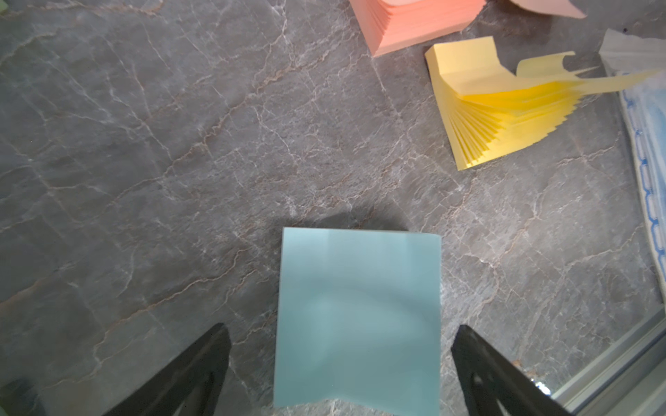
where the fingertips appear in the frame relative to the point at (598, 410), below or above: Above
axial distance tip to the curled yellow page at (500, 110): 73 millimeters
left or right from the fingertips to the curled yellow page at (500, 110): Right
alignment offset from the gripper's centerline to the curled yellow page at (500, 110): Right by 88 millimeters, then up by 75 millimeters
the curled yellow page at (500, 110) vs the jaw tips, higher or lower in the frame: Higher
